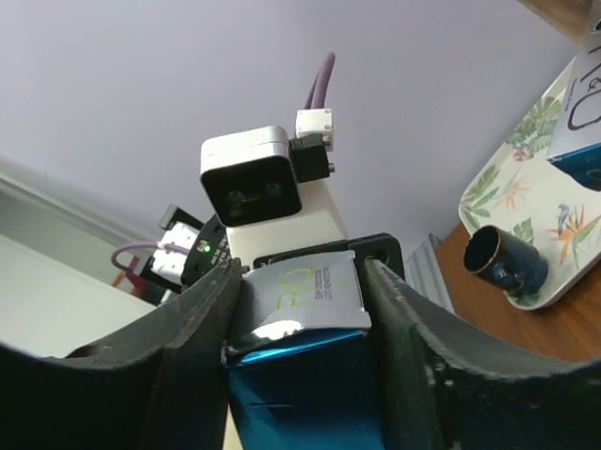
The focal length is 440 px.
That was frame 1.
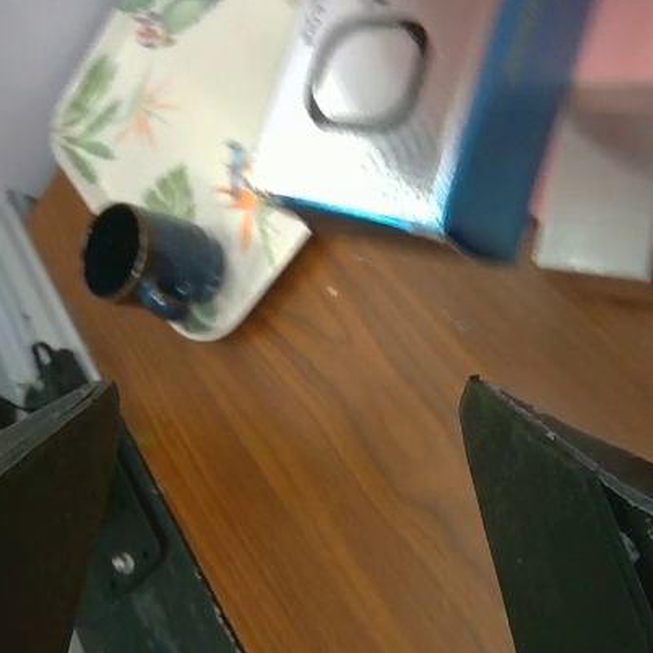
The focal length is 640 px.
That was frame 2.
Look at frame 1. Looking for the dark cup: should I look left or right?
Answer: Right
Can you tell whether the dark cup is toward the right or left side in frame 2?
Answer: Left
